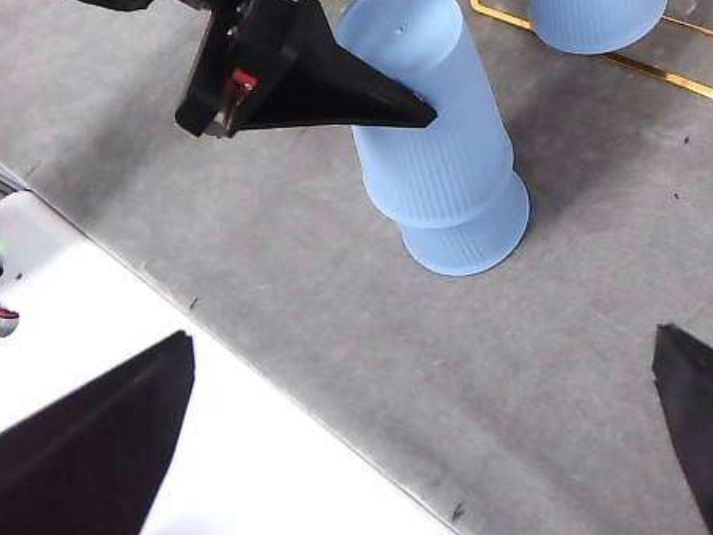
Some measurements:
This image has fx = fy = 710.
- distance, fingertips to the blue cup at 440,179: 22 cm
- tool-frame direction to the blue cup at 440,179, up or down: down
